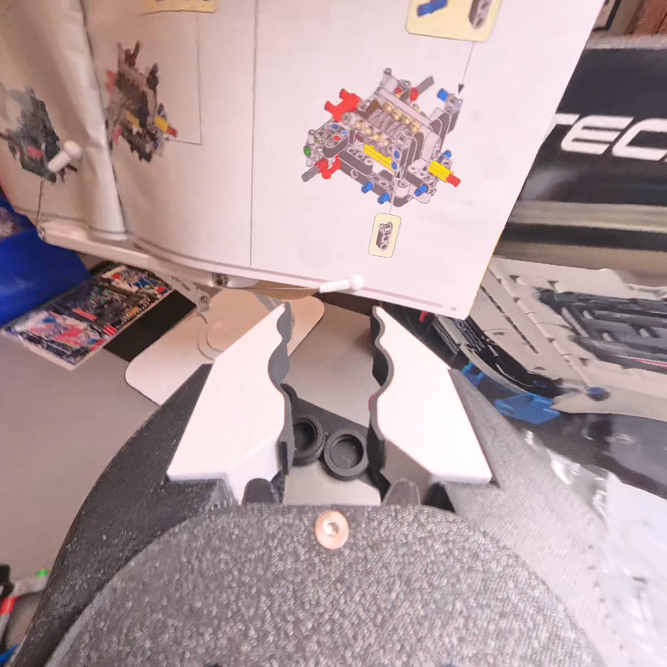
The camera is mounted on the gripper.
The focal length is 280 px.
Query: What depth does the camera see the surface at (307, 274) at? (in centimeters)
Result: 16.9 cm.
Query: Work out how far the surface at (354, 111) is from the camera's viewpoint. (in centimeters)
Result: 13.2 cm.
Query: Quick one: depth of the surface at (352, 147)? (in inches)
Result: 5.5 in.
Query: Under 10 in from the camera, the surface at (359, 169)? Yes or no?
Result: Yes.
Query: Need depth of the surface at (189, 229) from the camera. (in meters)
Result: 0.164 m.
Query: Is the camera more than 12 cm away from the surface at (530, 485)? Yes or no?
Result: No.
